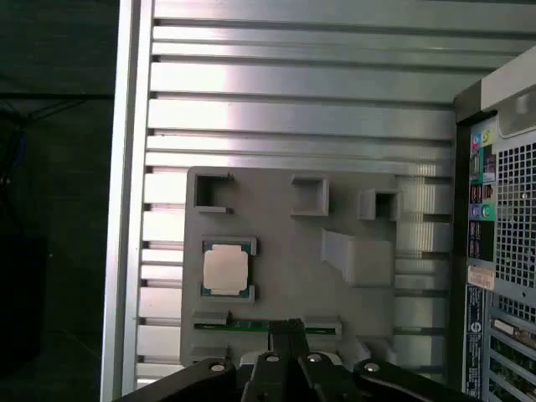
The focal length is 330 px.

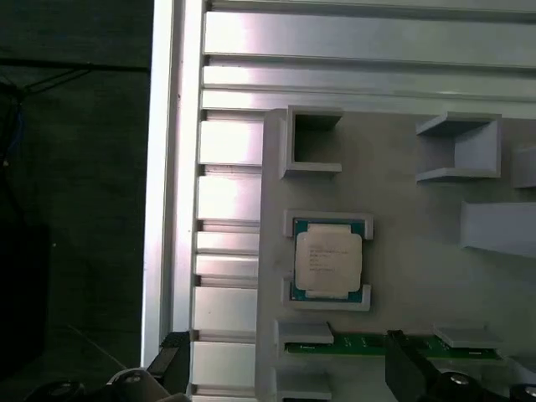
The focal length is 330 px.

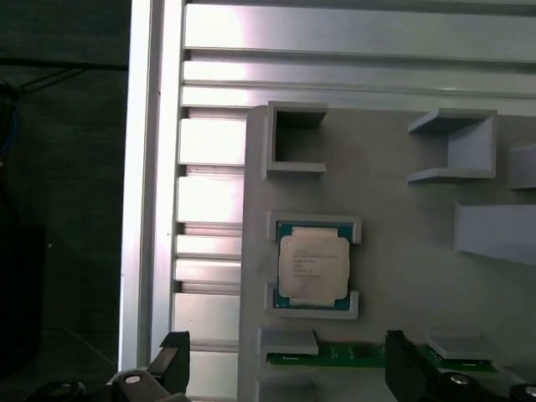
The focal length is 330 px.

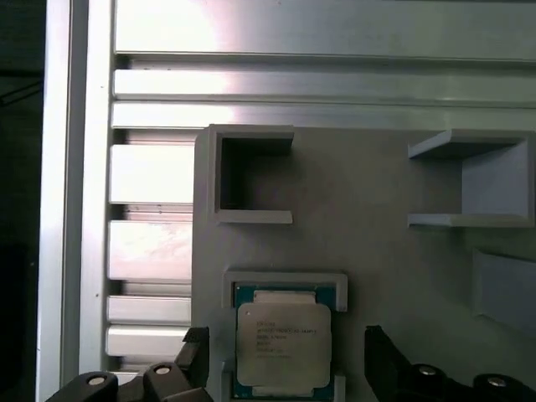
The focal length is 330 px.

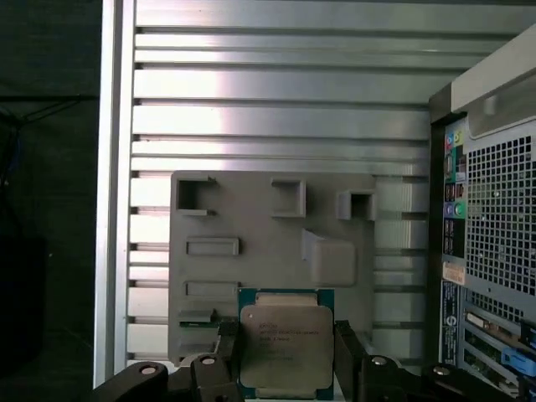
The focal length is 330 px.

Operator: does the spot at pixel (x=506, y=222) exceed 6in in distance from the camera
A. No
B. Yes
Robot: B
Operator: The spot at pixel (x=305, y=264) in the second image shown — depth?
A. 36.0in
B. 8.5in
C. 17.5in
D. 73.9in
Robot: B
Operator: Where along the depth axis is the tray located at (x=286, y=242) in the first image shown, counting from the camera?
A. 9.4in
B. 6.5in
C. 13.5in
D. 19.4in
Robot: C
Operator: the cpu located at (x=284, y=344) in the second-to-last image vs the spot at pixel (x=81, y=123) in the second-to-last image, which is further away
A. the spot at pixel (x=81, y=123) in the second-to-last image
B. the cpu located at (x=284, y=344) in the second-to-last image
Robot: A
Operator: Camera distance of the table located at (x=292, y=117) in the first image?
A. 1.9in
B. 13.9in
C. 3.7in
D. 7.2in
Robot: B
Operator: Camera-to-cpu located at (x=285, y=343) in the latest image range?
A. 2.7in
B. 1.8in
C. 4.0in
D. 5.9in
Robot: D
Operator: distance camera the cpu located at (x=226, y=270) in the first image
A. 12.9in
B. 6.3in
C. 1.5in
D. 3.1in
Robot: A
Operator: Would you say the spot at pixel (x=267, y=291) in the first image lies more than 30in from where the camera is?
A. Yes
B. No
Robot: B
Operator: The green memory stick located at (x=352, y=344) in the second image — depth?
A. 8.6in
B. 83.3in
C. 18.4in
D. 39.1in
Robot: A
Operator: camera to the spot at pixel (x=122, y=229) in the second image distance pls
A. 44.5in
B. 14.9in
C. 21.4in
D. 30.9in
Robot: A
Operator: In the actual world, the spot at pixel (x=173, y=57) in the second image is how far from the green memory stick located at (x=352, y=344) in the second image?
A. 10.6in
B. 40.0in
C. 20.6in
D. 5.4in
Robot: A
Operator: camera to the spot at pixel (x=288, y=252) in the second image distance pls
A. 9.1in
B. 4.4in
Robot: A
